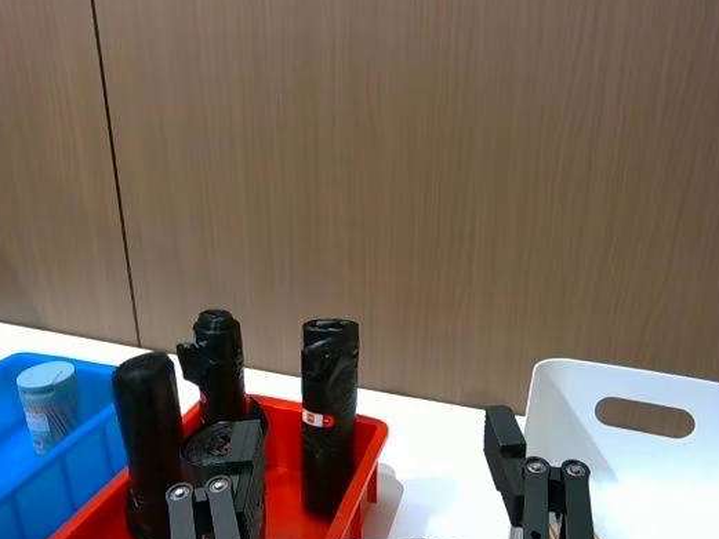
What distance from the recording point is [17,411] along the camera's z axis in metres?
0.57

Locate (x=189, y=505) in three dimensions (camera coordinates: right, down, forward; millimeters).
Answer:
(-40, 56, 129)

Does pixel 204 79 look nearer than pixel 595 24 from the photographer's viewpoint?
No

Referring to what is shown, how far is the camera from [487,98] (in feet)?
1.70

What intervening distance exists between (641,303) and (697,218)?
0.316 ft

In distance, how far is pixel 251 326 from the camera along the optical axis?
0.69m

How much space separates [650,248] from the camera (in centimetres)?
51.5

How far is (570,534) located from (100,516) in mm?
357

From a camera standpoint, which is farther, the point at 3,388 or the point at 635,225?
the point at 3,388

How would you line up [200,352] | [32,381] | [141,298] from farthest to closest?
[141,298] > [32,381] > [200,352]

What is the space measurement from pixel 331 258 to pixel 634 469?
0.37 meters

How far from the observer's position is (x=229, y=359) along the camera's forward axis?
453 mm

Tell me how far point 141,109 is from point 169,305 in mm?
249

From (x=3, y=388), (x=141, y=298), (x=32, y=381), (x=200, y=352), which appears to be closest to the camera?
(x=200, y=352)

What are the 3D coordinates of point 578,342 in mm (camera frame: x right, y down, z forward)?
(229, 76, 566)

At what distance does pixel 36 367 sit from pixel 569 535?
540mm

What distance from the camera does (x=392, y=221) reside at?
586 millimetres

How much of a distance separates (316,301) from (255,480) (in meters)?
0.50

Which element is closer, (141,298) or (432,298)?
(432,298)

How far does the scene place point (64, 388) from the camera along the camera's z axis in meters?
0.51

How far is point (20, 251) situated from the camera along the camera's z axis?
76.1 centimetres

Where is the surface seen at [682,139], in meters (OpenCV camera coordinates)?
(0.289, -0.116, 0.479)

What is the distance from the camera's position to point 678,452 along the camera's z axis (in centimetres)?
47.5
